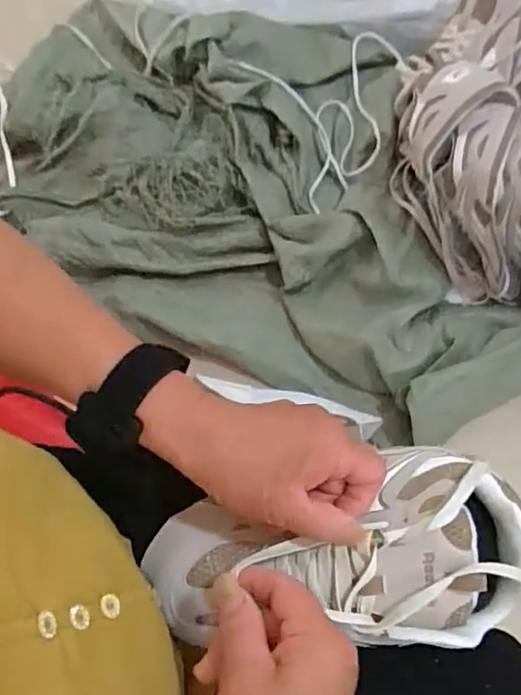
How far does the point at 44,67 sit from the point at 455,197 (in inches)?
24.80

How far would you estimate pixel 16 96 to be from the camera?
3.185 feet

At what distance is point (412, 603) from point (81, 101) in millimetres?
832

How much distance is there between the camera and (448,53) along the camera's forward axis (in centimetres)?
87.2

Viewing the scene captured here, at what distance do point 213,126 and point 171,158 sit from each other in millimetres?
89

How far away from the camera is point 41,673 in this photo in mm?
240

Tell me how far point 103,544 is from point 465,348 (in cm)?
59.1

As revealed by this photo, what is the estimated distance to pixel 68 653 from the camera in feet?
0.85

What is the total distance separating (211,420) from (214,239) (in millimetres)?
592

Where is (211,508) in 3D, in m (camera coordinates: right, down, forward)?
(-0.030, 0.107, 0.383)

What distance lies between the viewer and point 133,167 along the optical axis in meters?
0.94

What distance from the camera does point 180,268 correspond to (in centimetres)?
88.8

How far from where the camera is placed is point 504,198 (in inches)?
28.84

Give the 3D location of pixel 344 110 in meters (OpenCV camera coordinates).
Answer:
(0.129, -0.319, 0.957)

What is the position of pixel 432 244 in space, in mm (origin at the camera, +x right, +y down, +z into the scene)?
(239, -126, 861)

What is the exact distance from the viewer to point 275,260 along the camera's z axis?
2.894 ft

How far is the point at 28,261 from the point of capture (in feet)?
1.11

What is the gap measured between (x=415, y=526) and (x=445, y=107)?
22.53 inches
